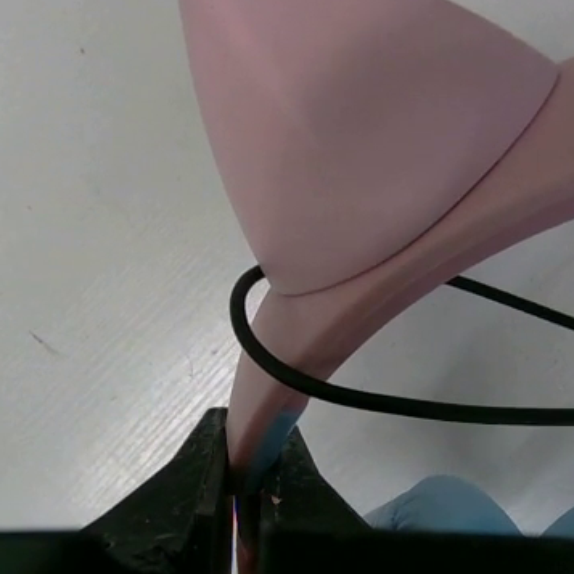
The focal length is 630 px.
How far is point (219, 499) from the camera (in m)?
0.099
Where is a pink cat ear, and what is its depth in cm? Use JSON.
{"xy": [360, 98], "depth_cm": 8.0}
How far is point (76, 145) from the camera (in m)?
0.299
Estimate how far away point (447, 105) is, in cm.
8.0
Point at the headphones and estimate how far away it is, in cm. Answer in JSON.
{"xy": [396, 139], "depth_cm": 8.0}
